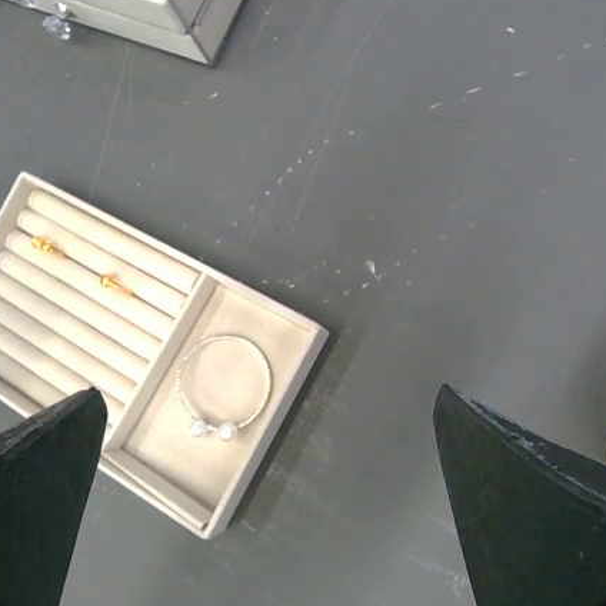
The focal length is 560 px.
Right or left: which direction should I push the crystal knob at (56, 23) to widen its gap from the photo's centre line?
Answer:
left
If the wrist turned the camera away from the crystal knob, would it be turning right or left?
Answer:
right
